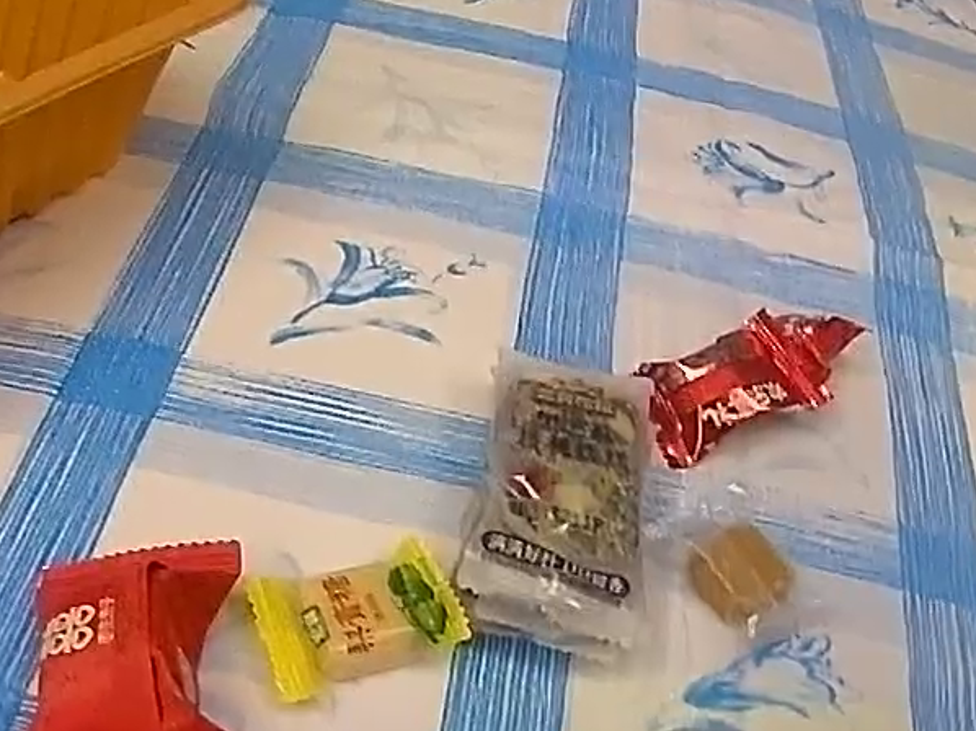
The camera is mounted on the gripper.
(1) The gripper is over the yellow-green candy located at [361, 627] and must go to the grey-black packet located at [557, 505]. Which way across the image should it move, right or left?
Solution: Right.
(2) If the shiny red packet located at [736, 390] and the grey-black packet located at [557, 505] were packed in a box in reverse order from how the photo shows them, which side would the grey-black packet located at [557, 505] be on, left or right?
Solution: Right.
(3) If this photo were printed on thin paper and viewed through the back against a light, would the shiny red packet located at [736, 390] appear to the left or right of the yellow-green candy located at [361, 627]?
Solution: Left.
